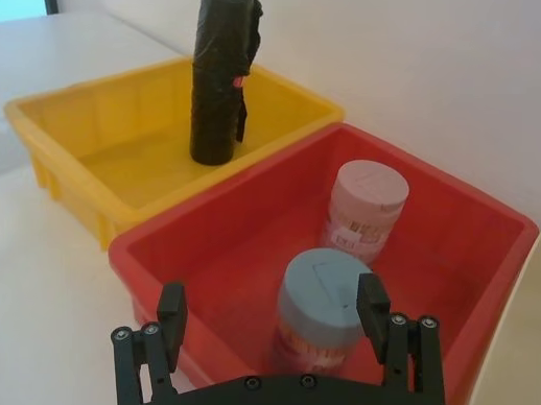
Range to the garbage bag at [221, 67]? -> Looks like 337mm.
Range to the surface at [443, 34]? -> Looks like 372mm.
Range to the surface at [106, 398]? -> Looks like 230mm.
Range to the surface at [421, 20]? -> Looks like 379mm.
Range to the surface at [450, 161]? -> Looks like 417mm.
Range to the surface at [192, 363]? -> Looks like 184mm.
